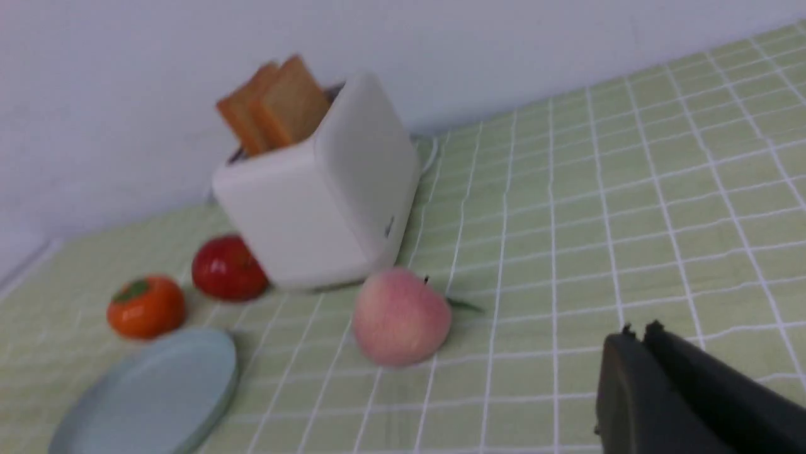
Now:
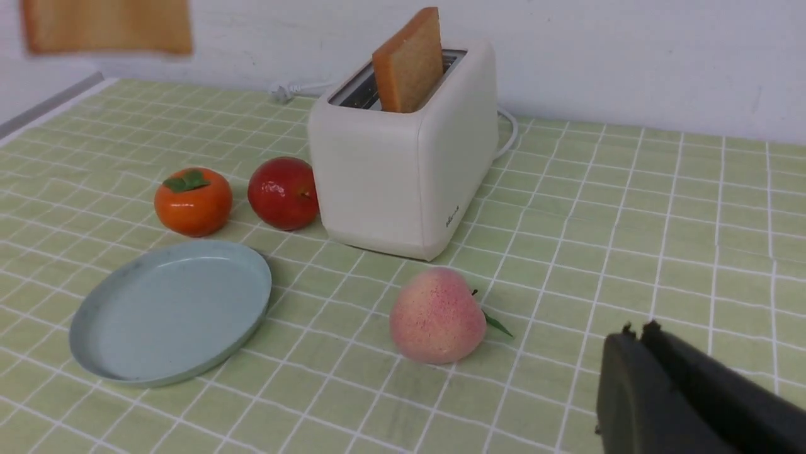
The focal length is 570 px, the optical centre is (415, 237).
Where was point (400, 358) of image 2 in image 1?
[380, 372]
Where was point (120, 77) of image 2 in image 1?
[65, 237]
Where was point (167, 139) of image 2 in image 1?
[116, 270]
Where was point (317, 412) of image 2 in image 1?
[310, 448]
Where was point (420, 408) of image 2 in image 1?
[411, 409]
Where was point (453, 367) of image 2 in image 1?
[434, 359]
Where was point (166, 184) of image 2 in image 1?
[114, 300]
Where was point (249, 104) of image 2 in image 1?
[189, 213]
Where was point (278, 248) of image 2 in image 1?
[239, 320]
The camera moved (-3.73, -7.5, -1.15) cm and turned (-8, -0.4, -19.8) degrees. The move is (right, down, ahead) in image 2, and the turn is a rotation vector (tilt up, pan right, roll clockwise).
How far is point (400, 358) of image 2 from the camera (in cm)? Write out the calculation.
In image 1: (380, 372)
Lens distortion: small
Without the rotation = (380, 372) rotated by (8, 0.4, 19.8) degrees = (355, 273)
Shift in y = 273 - 358 = -85 px
Pixels from centre = 273 - 237 = 36 px
Depth = (focal length * move down - pixels from centre * move ahead) / shift = (570 * (-7.5) - 36 * (-1.15)) / (-85) = (-4275 - (-41.4)) / (-85) = -4233.6 / (-85) = 49.8 cm
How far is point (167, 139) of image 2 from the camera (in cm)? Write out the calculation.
In image 1: (116, 270)
Lens distortion: small
Without the rotation = (116, 270) rotated by (8, 0.4, 19.8) degrees = (137, 88)
Shift in y = 88 - 139 = -51 px
Pixels from centre = 88 - 237 = -149 px
Depth = (focal length * move down - pixels from centre * move ahead) / shift = (570 * (-7.5) - (-149) * (-1.15)) / (-51) = (-4275 - 171.35) / (-51) = -4446.35 / (-51) = 87.2 cm
